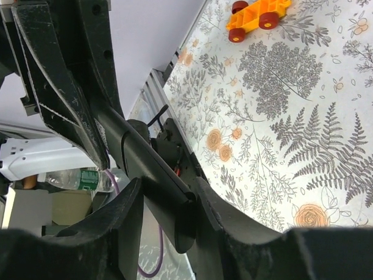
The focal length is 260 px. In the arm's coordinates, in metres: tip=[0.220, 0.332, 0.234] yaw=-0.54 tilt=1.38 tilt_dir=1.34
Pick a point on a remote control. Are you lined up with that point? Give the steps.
Remote control: at (153, 177)
Going straight down, the gripper lands at: (361, 206)
Error right in the picture ~ 0.007 m, ignoring height (the point only appears left of the landing spot because of the viewpoint)
Error up in the picture ~ 0.000 m
Picture right, in the arm's axes = (cos(yaw), sin(yaw)) = (cos(-0.54), sin(-0.54)) = (0.858, -0.514)
Picture up, in the arm's axes = (-sin(yaw), cos(yaw)) = (0.514, 0.858)
Move = error right * picture right + error up * picture up = 0.007 * (0.858, -0.514) + 0.000 * (0.514, 0.858) = (0.006, -0.004) m
New position = tip + move = (0.220, 0.332) + (0.006, -0.004) = (0.226, 0.328) m
Length of the move = sqrt(0.006**2 + (-0.004)**2) = 0.007 m
Lined up (within 0.02 m)? 0.007 < 0.02, so yes
